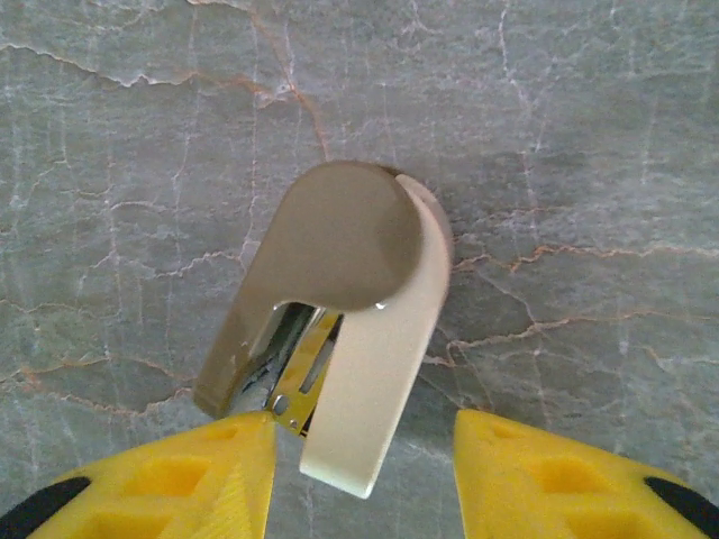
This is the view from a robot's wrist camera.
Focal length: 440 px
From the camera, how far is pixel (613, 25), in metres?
0.081 metres
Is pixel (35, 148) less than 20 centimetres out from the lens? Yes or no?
Yes
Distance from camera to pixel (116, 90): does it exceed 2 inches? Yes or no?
Yes
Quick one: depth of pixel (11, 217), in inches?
5.3 inches
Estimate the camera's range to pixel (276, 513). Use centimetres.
11.8 centimetres
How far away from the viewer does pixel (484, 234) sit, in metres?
0.093 metres
